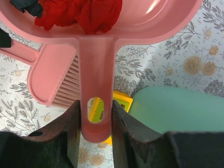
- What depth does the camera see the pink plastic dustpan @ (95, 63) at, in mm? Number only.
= 111
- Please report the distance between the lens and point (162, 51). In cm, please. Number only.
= 33.5
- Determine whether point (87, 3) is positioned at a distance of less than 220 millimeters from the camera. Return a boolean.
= True
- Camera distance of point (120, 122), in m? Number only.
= 0.093
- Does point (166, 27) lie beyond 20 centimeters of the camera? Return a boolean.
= False
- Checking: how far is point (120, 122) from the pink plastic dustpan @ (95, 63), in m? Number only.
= 0.043
